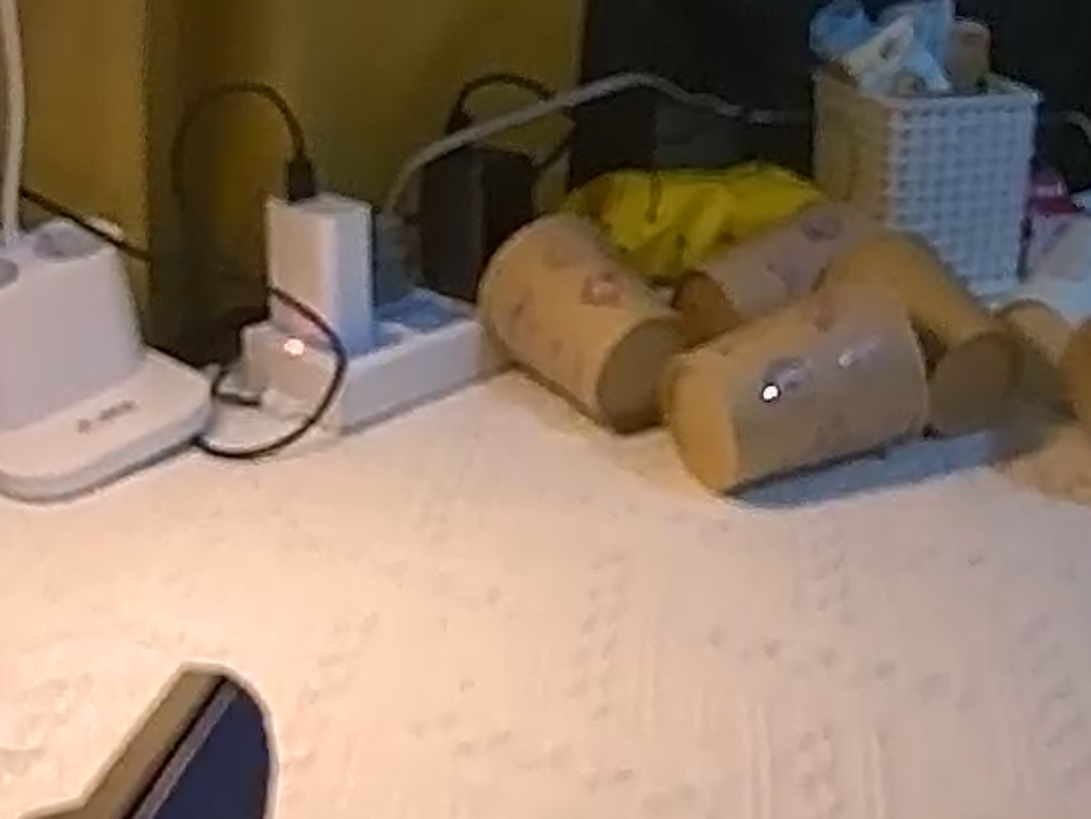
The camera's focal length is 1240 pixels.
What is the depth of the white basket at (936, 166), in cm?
68.5
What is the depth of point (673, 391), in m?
0.474
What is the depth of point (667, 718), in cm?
34.1
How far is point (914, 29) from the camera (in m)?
0.653
